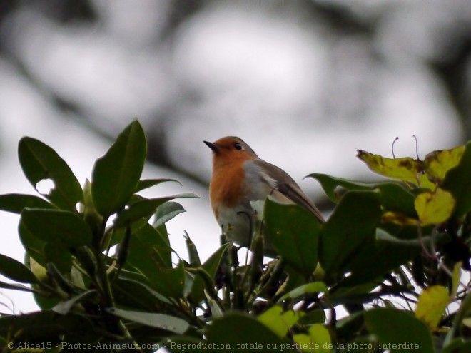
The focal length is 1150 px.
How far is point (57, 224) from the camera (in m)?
0.815
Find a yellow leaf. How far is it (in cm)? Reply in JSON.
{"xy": [397, 168], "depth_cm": 86.5}
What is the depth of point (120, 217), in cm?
83.8
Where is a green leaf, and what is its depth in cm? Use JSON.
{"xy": [386, 192], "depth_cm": 84.2}
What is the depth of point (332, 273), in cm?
84.6
